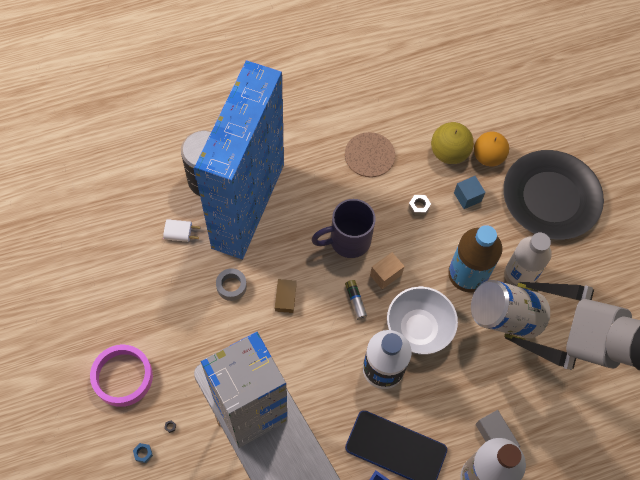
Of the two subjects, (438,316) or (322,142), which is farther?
(322,142)

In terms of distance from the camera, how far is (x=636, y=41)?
1696 mm

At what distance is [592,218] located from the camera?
1522 millimetres

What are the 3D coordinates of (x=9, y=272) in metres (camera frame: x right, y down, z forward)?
(-0.515, 0.054, 1.468)

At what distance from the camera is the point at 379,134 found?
1.591 m

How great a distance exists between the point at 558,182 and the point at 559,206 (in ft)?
0.156

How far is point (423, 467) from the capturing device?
1.347 m

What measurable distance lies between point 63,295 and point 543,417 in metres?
0.798

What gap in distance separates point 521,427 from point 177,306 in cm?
58.3

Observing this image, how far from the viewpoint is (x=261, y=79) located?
1299mm

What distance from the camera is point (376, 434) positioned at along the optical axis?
1366 millimetres

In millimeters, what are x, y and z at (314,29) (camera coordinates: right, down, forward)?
(-10, -402, 1688)

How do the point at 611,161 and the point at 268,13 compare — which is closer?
the point at 611,161

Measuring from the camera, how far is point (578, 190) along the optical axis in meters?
1.555

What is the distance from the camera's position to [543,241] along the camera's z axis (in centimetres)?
136.7

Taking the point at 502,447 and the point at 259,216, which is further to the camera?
the point at 259,216

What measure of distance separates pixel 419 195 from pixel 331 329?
28.4cm
